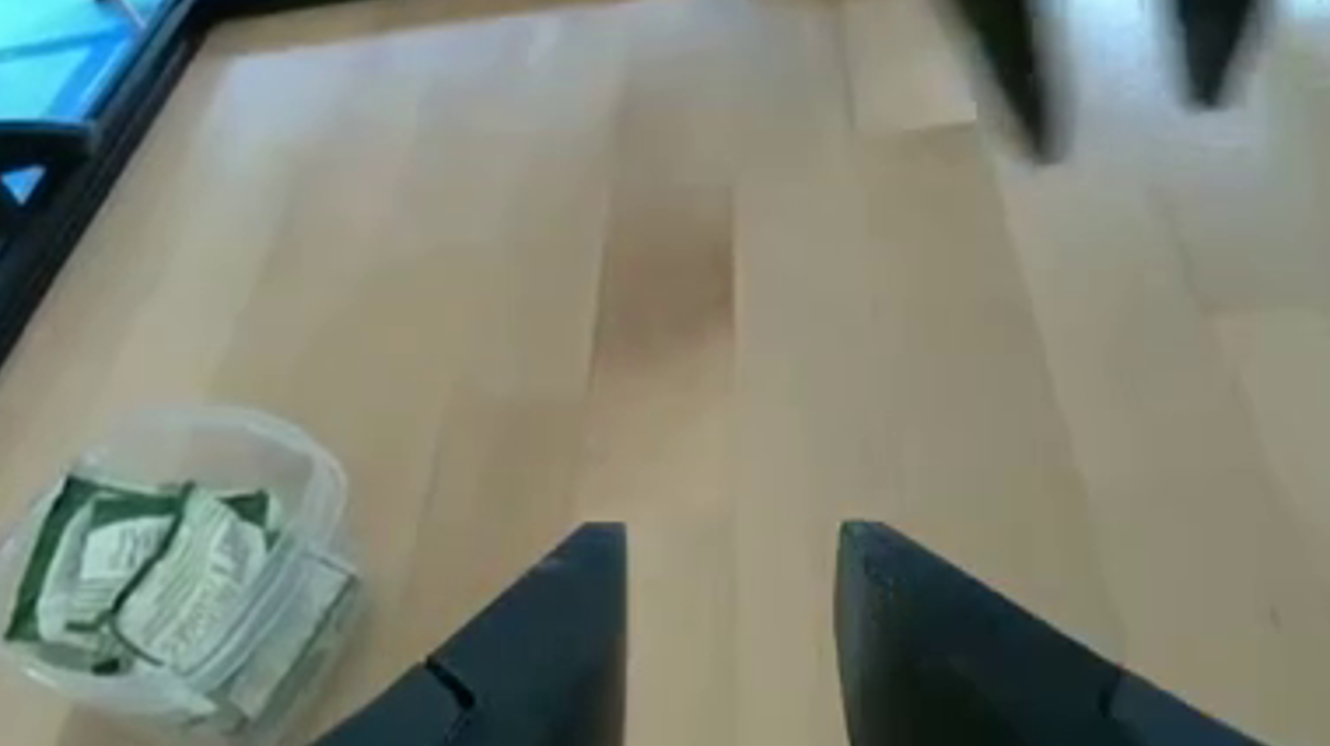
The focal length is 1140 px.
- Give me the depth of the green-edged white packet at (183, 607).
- ~27.1 centimeters
